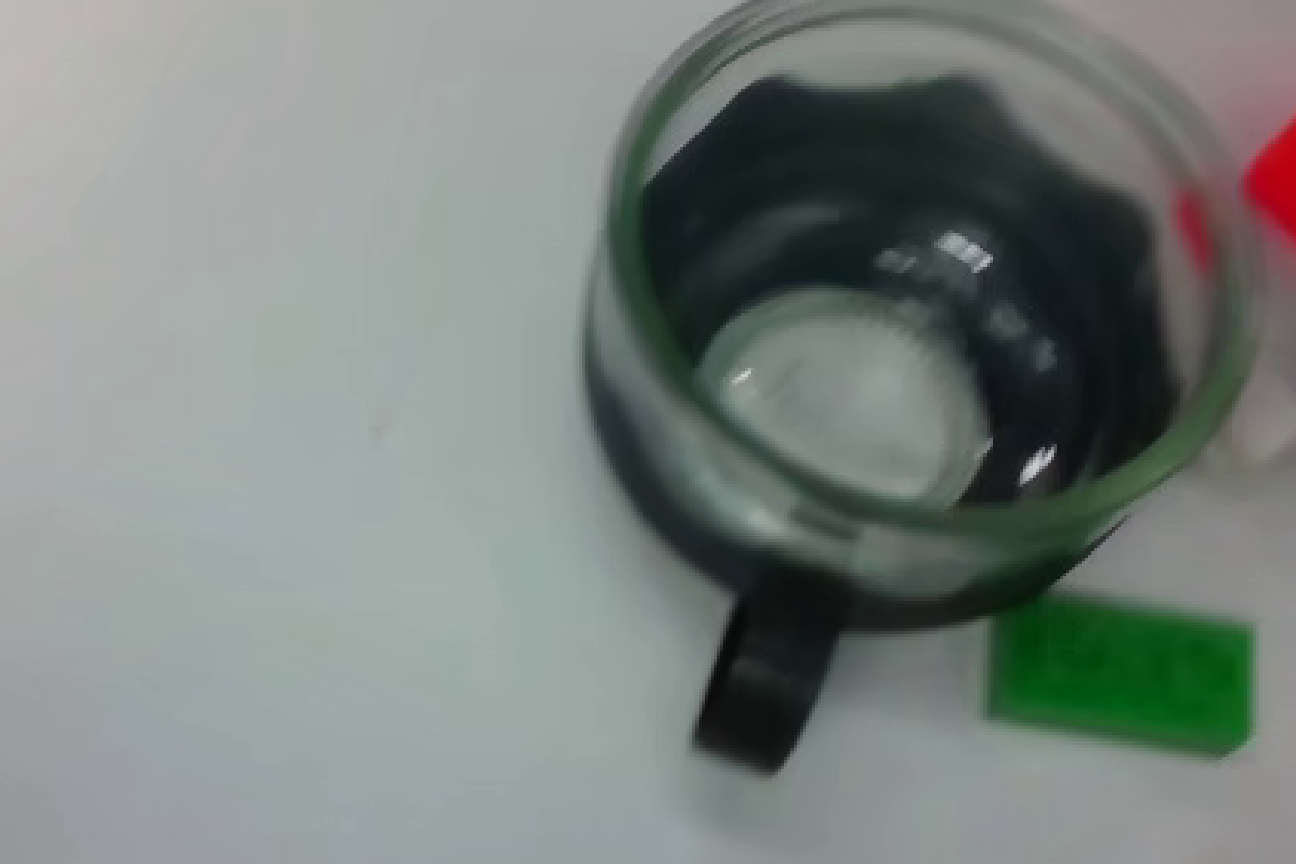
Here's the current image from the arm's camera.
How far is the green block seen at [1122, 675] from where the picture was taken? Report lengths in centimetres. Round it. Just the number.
25
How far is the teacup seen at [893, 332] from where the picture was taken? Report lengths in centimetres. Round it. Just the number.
27
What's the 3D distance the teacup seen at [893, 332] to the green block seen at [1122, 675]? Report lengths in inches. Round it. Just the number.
2
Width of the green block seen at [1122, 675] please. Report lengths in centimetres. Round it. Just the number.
2
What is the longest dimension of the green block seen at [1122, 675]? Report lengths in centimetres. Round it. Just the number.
4
